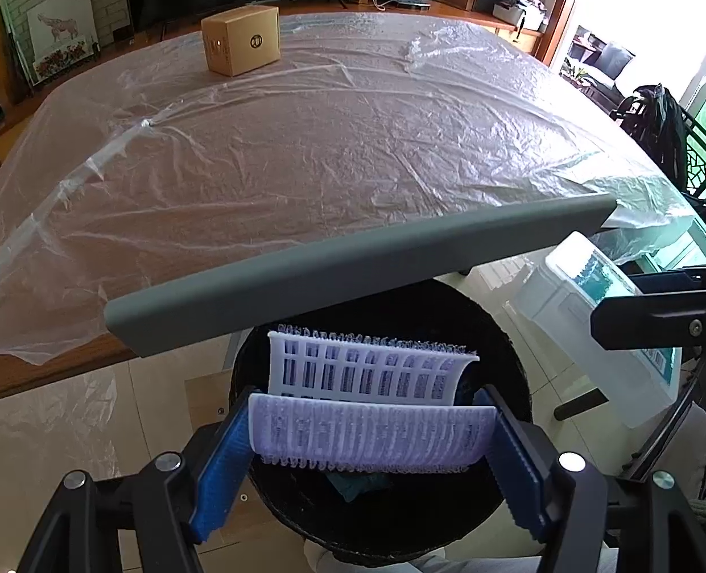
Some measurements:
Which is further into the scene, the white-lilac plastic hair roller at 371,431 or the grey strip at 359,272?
the grey strip

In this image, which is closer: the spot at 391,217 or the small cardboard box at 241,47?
the spot at 391,217

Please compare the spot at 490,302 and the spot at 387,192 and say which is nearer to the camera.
the spot at 387,192

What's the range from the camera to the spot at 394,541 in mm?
200 millimeters

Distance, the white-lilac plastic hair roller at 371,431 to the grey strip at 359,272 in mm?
76 millimeters

